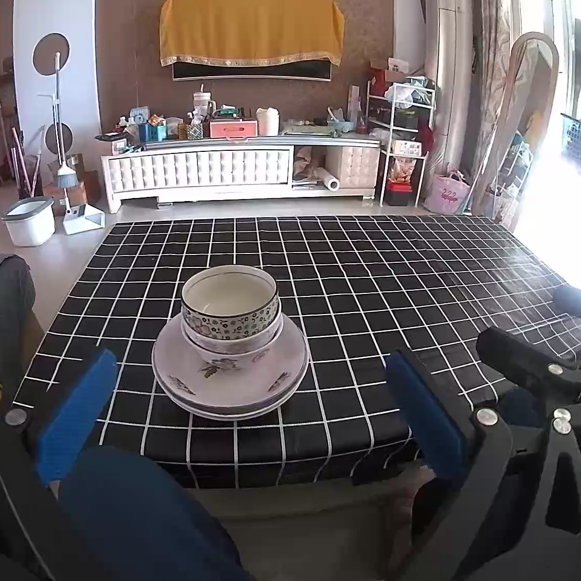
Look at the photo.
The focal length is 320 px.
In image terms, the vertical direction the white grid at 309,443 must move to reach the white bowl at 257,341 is up.
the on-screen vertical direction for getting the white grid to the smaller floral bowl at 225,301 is up
